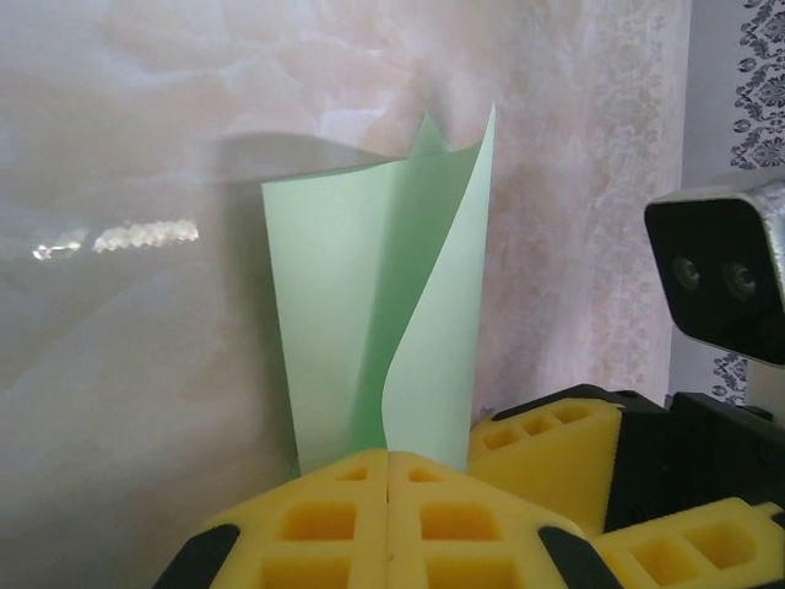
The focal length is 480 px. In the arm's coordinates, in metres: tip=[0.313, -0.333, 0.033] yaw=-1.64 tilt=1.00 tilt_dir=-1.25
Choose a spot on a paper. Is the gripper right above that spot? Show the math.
Paper: at (355, 320)
Going straight down, the gripper lands at: (327, 453)
Error right in the image ≈ -0.002 m
Error up in the image ≈ 0.030 m
Image right, in the arm's axes = (cos(yaw), sin(yaw)) = (cos(-1.64), sin(-1.64)) = (-0.069, -0.998)
Image up, in the arm's axes = (-sin(yaw), cos(yaw)) = (0.998, -0.069)
Move = error right × image right + error up × image up = -0.002 × (-0.069, -0.998) + 0.030 × (0.998, -0.069) = (0.030, 0.000) m
Target = tip + move = (0.313, -0.333) + (0.030, 0.000) = (0.343, -0.333) m
Distance to move = √(0.030² + 0.000²) = 0.030 m
Lined up (within 0.02 m)? 0.030 ≥ 0.02, so no
